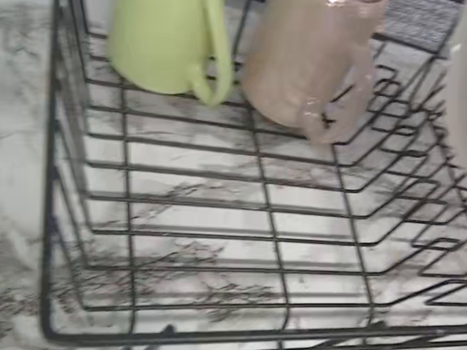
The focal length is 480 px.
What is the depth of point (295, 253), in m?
0.387
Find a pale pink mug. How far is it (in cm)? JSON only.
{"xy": [324, 3], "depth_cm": 33.7}
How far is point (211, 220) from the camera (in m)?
0.370
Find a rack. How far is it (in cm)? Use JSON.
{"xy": [230, 240], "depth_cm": 36.9}
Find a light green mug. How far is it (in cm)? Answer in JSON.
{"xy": [168, 30], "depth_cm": 34.1}
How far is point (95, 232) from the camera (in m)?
0.328
